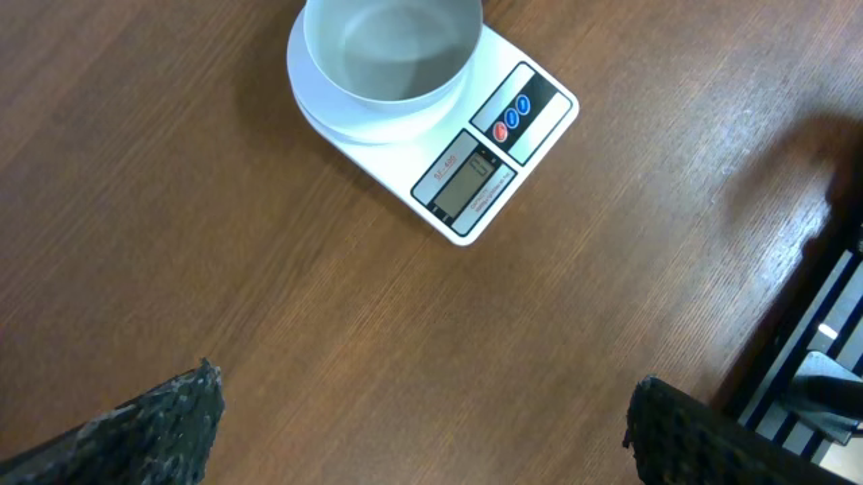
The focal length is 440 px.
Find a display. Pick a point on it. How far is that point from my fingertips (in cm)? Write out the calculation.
Where the fingertips would meet: at (427, 397), depth ≈ 9.5 cm
Display: at (453, 197), depth ≈ 33.9 cm
Ahead = object depth − fingertip depth = 33.9 − 9.5 = 24.4 cm
Right of the fingertips ≈ 1.7 cm
Down from the fingertips ≈ -6.9 cm
Straight-line distance = √(ahead² + right² + down²) = √(24.4² + 1.7² + (-6.9)²) = 25.4 cm
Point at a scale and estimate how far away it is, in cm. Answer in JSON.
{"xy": [453, 154], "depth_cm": 34.1}
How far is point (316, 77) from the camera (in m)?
0.330
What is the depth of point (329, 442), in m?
0.334
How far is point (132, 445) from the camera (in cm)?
6.8
